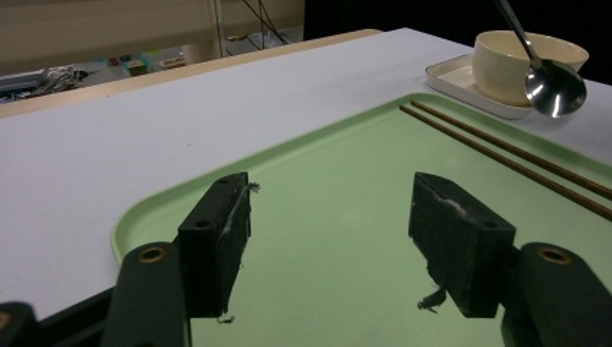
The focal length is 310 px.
How far from the camera would you say the cream cup at x=518, y=62 is? In cm, please.
34.4 cm.

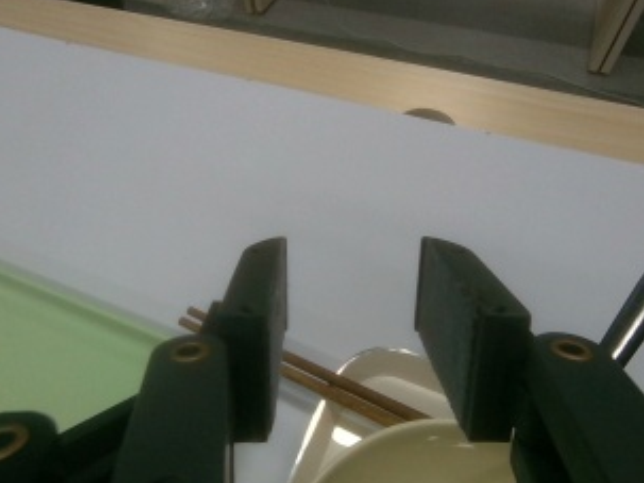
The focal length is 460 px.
How far from the camera would you say the surface at x=86, y=52 is? In cm, please.
42.9 cm.

